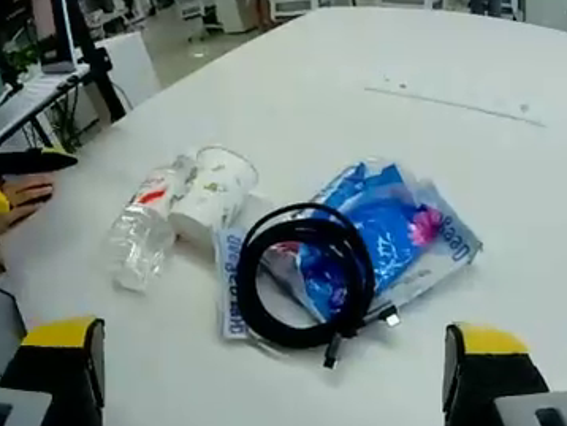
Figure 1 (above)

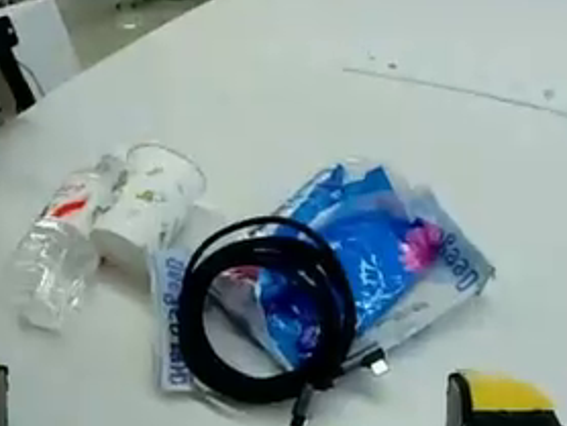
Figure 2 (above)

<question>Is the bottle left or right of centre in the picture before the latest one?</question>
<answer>left</answer>
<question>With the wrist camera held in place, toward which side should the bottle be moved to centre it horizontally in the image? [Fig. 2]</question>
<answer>right</answer>
